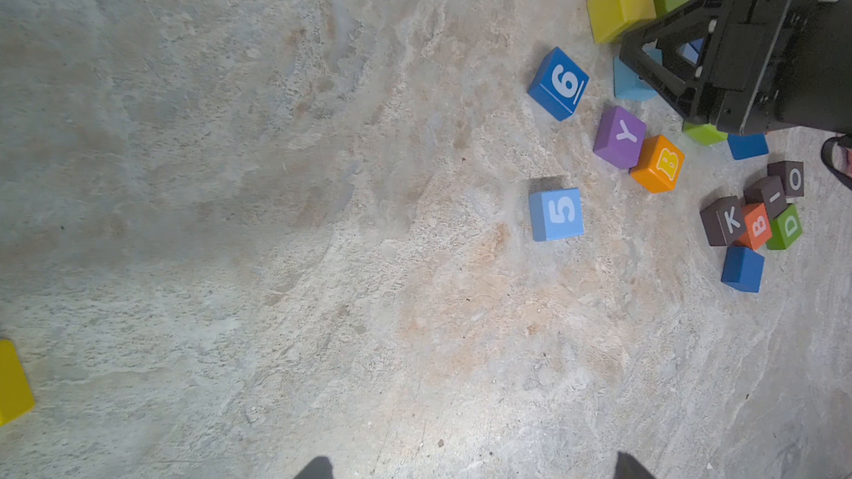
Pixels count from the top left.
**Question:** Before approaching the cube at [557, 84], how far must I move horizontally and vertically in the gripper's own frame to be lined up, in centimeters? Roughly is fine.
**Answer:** Shift 5 centimeters right and 7 centimeters up.

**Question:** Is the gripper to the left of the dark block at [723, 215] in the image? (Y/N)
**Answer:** Y.

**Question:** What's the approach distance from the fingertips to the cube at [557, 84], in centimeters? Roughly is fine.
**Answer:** 19 centimeters more.

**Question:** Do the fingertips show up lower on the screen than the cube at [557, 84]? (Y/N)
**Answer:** Y.

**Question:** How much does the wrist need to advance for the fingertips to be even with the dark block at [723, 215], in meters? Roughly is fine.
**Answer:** 0.22 meters ahead.

